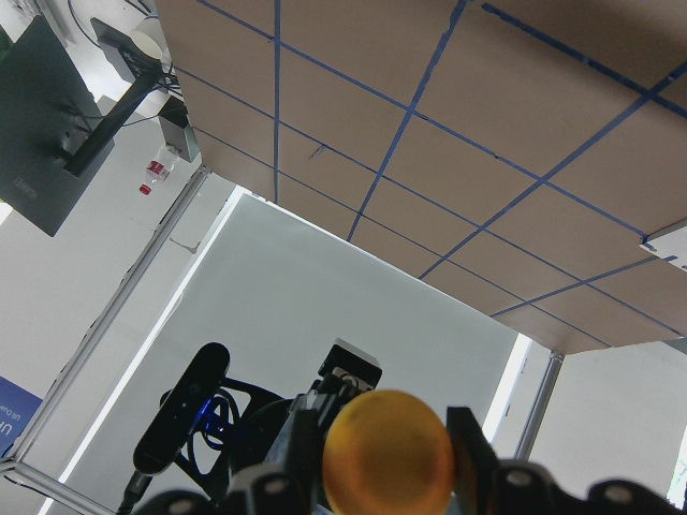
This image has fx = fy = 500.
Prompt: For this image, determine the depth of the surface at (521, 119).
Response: roughly 69.7 centimeters

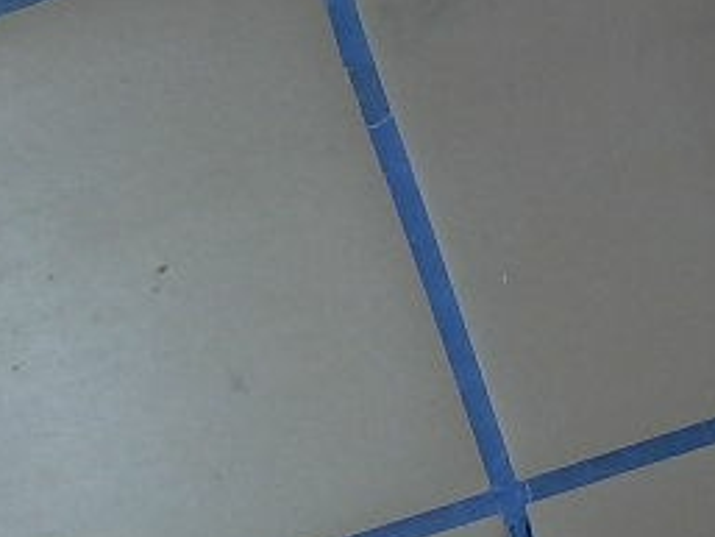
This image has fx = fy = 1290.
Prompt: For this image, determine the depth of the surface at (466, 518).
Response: roughly 50.6 centimeters

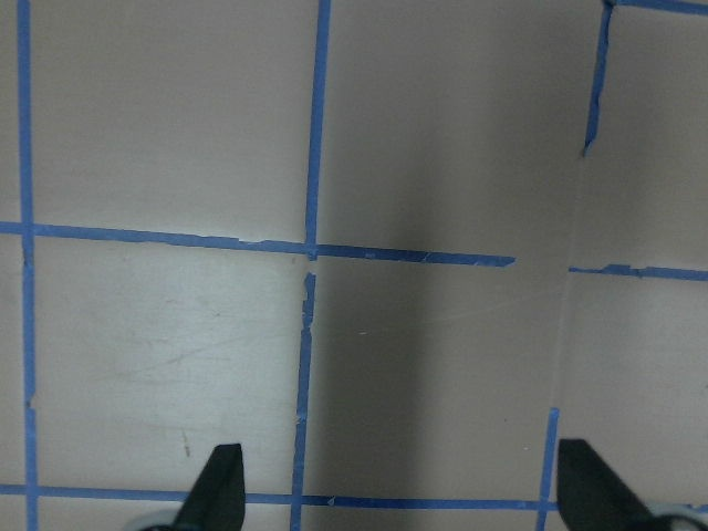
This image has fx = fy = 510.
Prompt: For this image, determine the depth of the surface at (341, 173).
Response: roughly 45.6 centimeters

